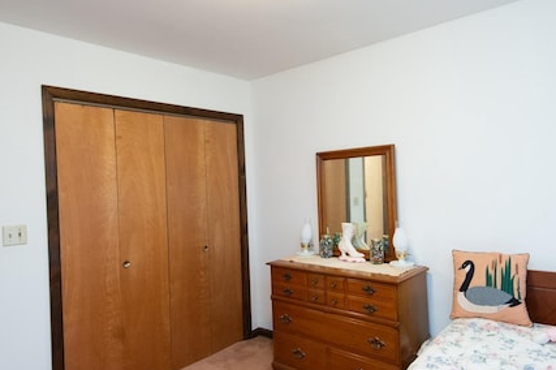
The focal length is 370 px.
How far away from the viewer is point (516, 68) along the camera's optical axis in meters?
2.08

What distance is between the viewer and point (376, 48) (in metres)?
2.64

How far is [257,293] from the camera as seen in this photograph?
11.6 ft

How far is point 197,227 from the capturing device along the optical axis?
310cm

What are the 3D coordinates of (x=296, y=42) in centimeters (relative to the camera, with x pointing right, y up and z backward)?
(13, 100, -257)

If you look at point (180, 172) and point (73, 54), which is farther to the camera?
point (180, 172)

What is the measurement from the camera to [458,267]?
215 cm

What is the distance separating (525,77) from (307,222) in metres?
1.80

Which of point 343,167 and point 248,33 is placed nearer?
point 248,33

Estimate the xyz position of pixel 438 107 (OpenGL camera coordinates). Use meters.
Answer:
(1.05, 0.51, -2.37)

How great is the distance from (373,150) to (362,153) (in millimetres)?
85

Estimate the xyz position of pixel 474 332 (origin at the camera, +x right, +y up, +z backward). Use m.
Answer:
(1.00, -0.75, -1.84)

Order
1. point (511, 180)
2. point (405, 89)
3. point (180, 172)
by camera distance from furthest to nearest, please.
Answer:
1. point (180, 172)
2. point (405, 89)
3. point (511, 180)

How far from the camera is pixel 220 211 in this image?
10.8ft

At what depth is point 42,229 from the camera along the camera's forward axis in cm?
228

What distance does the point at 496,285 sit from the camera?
2.00 metres

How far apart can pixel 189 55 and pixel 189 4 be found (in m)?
0.82

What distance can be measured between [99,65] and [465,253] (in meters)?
2.66

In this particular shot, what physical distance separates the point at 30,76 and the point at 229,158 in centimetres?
158

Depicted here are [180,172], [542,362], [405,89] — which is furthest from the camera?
[180,172]

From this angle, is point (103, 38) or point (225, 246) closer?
point (103, 38)

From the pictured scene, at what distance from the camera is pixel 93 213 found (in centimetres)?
249

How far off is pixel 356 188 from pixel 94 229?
1.84m
